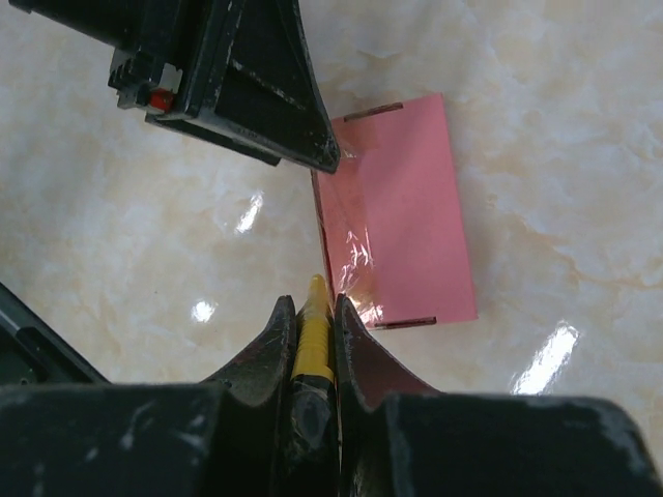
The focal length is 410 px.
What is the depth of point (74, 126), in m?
0.330
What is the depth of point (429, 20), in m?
0.252
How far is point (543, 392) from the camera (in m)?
0.233
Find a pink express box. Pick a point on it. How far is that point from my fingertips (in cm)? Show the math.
Where the fingertips would meet: at (321, 307), depth: about 14.9 cm
Pink express box: at (395, 247), depth: about 23.1 cm
Forward = object depth - fingertip depth = 23.1 - 14.9 = 8.2 cm
Right of the fingertips: about 4.0 cm
Down from the fingertips: about -2.2 cm
Total distance = sqrt(forward^2 + right^2 + down^2) = sqrt(8.2^2 + 4.0^2 + (-2.2)^2) = 9.4 cm
